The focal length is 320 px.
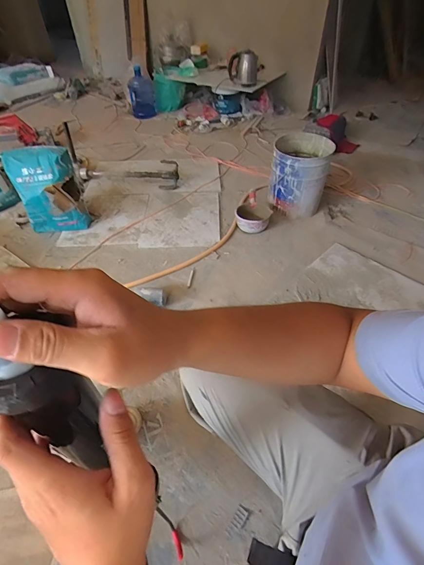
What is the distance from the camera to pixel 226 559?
73.1 centimetres

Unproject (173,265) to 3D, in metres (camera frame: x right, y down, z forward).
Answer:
(-0.171, -0.075, 1.420)

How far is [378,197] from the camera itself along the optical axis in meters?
1.732

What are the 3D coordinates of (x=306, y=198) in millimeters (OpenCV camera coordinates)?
(458, -404, 1532)

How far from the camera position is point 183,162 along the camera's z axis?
73.81 inches

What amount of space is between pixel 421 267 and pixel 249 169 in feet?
3.855

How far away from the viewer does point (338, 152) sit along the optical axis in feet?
6.985

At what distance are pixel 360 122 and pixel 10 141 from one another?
2.485 m

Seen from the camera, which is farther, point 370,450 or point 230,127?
point 230,127

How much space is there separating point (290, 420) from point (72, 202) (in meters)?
1.342

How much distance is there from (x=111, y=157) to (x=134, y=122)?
1.872 feet

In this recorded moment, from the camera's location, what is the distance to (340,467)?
45.4 centimetres

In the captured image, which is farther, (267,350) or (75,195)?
(75,195)

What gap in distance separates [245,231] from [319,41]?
1.405 meters

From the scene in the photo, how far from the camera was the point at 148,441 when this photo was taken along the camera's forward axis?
0.899 m

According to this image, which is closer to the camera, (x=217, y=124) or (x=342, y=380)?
(x=342, y=380)

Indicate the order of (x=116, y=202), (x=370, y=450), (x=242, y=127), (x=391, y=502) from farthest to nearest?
(x=242, y=127) → (x=116, y=202) → (x=370, y=450) → (x=391, y=502)

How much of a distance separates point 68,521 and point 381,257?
150.5 cm

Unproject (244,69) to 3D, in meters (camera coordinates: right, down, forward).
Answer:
(0.211, -1.367, 2.038)

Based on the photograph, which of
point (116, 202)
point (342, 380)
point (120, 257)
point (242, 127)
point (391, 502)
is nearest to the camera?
point (391, 502)

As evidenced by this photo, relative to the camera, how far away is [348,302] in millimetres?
1249

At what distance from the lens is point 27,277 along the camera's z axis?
0.178m

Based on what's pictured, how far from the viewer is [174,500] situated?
2.644 feet
